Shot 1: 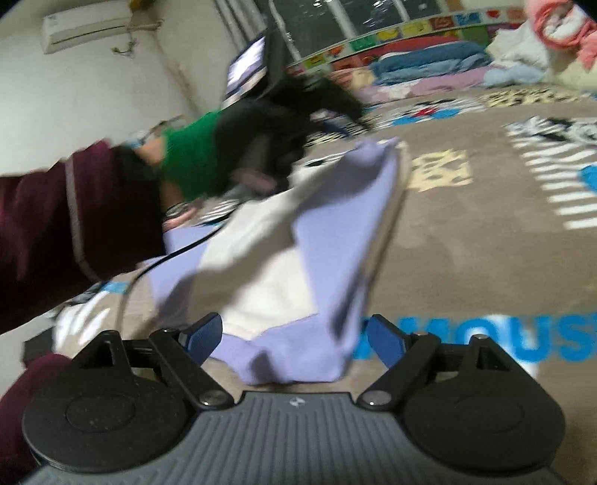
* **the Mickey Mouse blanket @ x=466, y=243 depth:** 189 millimetres
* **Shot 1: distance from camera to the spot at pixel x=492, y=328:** 123 millimetres
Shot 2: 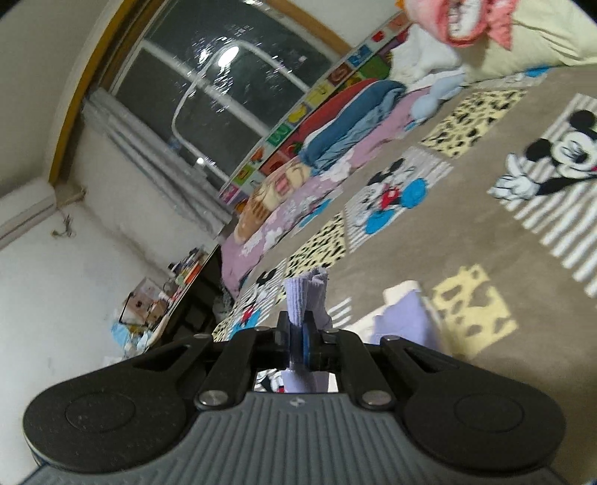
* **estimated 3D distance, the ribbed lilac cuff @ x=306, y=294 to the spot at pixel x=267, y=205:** 1316 millimetres
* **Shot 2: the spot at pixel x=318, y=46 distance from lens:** 1348 millimetres
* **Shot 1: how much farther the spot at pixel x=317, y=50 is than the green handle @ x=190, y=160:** 1262 millimetres
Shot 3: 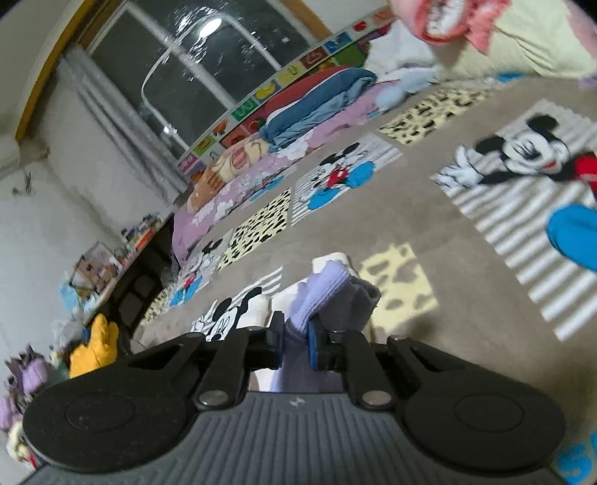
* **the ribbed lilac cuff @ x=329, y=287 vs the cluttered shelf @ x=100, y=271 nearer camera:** the ribbed lilac cuff
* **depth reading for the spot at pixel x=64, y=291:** 1404 millimetres
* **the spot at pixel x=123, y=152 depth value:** 1499 millimetres
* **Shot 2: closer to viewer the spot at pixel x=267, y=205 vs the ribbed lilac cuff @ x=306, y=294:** the ribbed lilac cuff @ x=306, y=294
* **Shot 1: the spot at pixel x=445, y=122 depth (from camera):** 476 millimetres
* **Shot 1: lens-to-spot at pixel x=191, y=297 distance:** 295 millimetres
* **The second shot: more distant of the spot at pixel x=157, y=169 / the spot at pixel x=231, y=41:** the spot at pixel x=157, y=169
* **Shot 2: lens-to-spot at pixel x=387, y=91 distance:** 1009 millimetres
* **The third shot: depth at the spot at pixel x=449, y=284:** 250 millimetres
